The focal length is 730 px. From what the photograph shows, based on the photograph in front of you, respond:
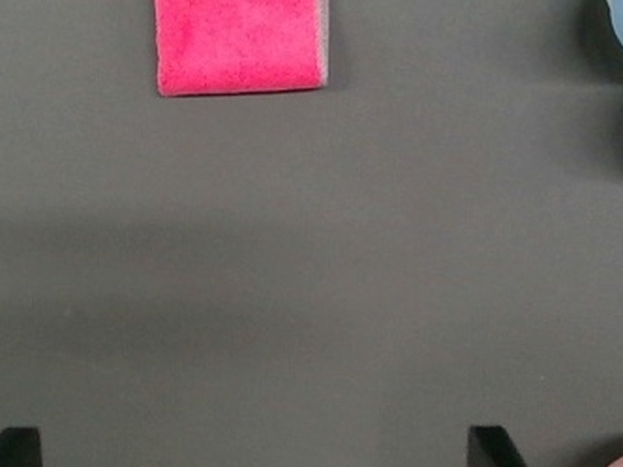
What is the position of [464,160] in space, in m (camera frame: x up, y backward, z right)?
(0.054, -0.539, 0.113)

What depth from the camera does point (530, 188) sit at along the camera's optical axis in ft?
1.78

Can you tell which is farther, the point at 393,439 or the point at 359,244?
the point at 393,439

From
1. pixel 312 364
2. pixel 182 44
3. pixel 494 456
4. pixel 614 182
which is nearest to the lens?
pixel 494 456

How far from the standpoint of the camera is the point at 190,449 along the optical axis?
1.991ft

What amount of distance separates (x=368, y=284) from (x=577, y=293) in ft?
0.52

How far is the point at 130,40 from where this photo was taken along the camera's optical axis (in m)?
0.52

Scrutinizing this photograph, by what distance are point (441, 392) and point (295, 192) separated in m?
0.20

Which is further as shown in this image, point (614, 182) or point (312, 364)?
point (312, 364)

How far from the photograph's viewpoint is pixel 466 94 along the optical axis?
526 millimetres

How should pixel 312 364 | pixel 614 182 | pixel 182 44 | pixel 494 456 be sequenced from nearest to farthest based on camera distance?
pixel 494 456 < pixel 182 44 < pixel 614 182 < pixel 312 364

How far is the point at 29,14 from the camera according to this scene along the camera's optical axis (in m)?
0.51

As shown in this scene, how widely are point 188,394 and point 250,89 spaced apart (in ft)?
0.83

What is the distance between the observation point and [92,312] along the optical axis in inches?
22.69

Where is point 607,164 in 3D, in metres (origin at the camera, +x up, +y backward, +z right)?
(0.052, -0.539, 0.217)

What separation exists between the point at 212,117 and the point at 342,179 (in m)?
0.11

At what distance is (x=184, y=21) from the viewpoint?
1.626 feet

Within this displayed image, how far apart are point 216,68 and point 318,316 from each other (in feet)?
0.68

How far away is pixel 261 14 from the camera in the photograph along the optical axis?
49.4cm

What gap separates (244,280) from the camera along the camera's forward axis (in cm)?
56.7

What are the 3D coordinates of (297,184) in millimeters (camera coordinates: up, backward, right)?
(37, -546, -11)

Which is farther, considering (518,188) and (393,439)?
(393,439)

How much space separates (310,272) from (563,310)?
7.78 inches
